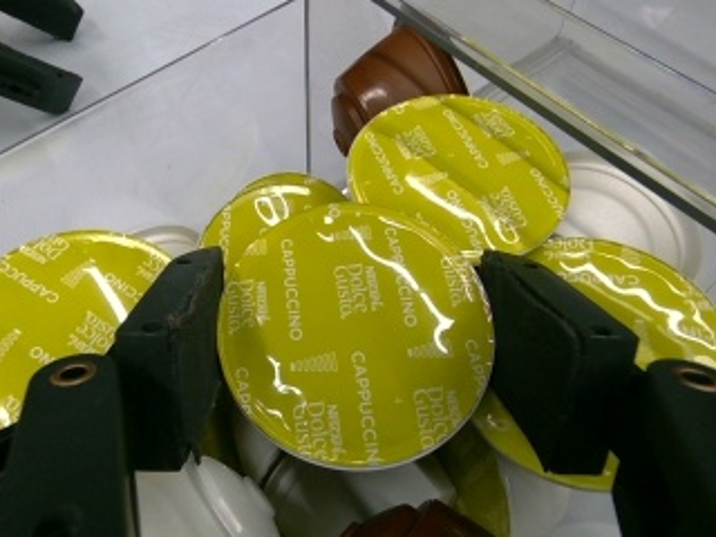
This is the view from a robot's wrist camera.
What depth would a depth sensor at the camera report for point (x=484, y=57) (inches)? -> 4.3 inches
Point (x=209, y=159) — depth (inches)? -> 9.1 inches
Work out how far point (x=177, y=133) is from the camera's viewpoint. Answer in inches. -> 9.4 inches
